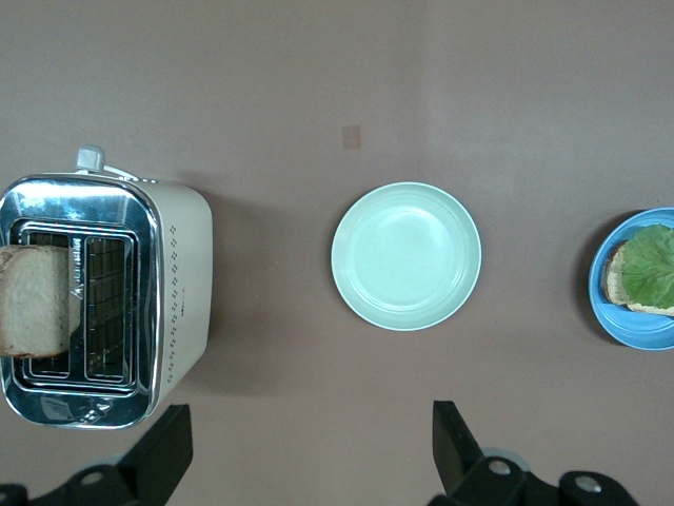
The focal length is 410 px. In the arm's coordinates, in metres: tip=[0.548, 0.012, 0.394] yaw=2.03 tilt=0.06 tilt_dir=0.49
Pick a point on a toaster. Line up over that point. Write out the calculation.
Toaster: at (137, 236)
Where the gripper would land: (332, 262)
Offset right in the image: about -0.175 m
Offset up in the image: about 0.053 m
Image right, in the arm's axes = (cos(yaw), sin(yaw)) = (cos(2.03), sin(2.03)) = (-0.443, 0.896)
Image up, in the arm's axes = (-sin(yaw), cos(yaw)) = (-0.896, -0.443)
Move = offset right * image right + offset up * image up = -0.175 * (-0.443, 0.896) + 0.053 * (-0.896, -0.443) = (0.030, -0.180) m
New position = tip + move = (0.548, 0.012) + (0.030, -0.180) = (0.578, -0.168) m
Distance to move = sqrt(0.030^2 + (-0.180)^2) = 0.182 m
Lined up before moving (within 0.02 m)? 0.182 >= 0.02, so no
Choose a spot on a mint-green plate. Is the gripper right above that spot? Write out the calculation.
Mint-green plate: at (405, 245)
Where the gripper would land: (332, 262)
Offset right in the image: about 0.100 m
Offset up in the image: about 0.019 m
Image right, in the arm's axes = (cos(yaw), sin(yaw)) = (cos(2.03), sin(2.03)) = (-0.443, 0.896)
Image up, in the arm's axes = (-sin(yaw), cos(yaw)) = (-0.896, -0.443)
Move = offset right * image right + offset up * image up = 0.100 * (-0.443, 0.896) + 0.019 * (-0.896, -0.443) = (-0.061, 0.081) m
New position = tip + move = (0.548, 0.012) + (-0.061, 0.081) = (0.487, 0.093) m
Distance to move = sqrt((-0.061)^2 + 0.081^2) = 0.101 m
Lined up (within 0.02 m)? 0.101 >= 0.02, so no
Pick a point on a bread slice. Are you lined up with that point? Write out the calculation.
Bread slice: at (34, 271)
Where the gripper would land: (332, 262)
Offset right in the image: about -0.258 m
Offset up in the image: about 0.026 m, ignoring height (the point only appears below the landing spot because of the viewpoint)
Image right, in the arm's axes = (cos(yaw), sin(yaw)) = (cos(2.03), sin(2.03)) = (-0.443, 0.896)
Image up, in the arm's axes = (-sin(yaw), cos(yaw)) = (-0.896, -0.443)
Move = offset right * image right + offset up * image up = -0.258 * (-0.443, 0.896) + 0.026 * (-0.896, -0.443) = (0.091, -0.243) m
New position = tip + move = (0.548, 0.012) + (0.091, -0.243) = (0.639, -0.231) m
Distance to move = sqrt(0.091^2 + (-0.243)^2) = 0.259 m
Lined up (within 0.02 m)? 0.259 >= 0.02, so no
